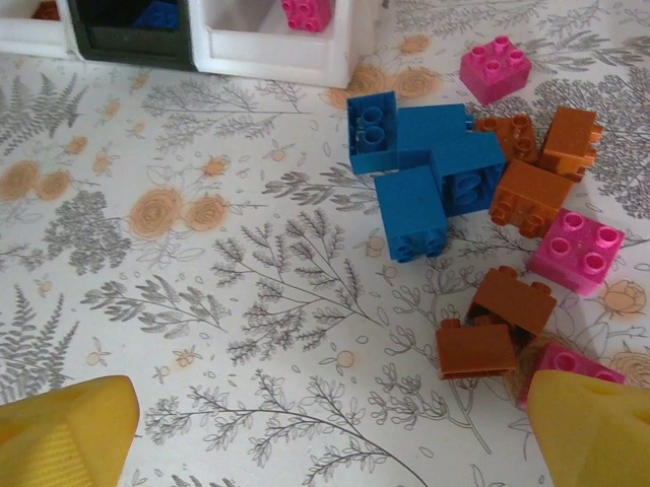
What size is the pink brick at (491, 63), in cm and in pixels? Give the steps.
Real size ≈ 3.4 cm
Edge pixels: (483, 46), (507, 94)
Size in pixels = sqrt((507 - 483)^2 + (94 - 46)^2) = 54 px
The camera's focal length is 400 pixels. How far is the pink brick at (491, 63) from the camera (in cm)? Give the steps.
Depth = focal length * real size / size in pixels = 400 * 3.4 / 54 = 25.2 cm
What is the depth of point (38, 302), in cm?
27.3
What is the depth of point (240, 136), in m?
0.297
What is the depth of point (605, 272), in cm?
18.5
